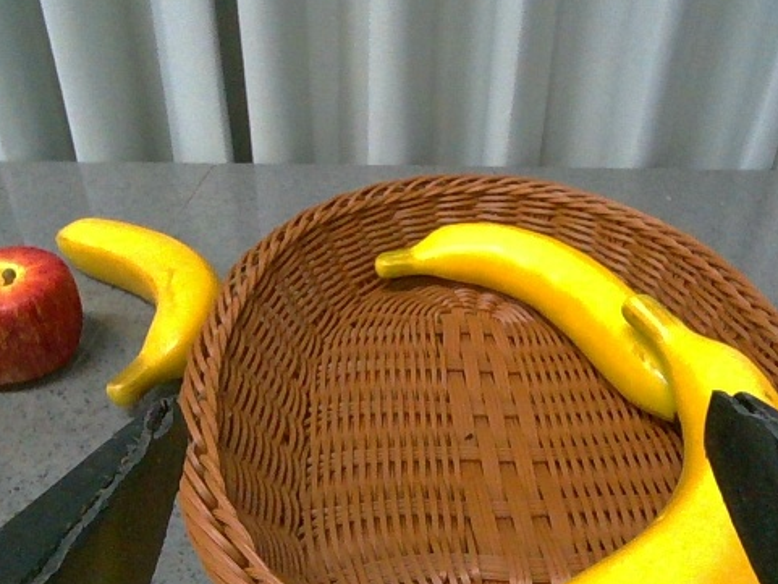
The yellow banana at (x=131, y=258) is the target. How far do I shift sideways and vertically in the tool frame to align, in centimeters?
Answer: 15.6 cm left and 12.1 cm down
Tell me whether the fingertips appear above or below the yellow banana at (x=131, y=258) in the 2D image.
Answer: below
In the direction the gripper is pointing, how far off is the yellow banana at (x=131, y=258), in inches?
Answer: ~10.4 in
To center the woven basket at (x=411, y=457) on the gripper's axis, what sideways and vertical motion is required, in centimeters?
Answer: 0.8 cm right and 14.3 cm down
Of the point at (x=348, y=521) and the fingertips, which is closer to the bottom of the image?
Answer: the point at (x=348, y=521)
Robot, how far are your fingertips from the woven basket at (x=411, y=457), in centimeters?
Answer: ~19.1 cm
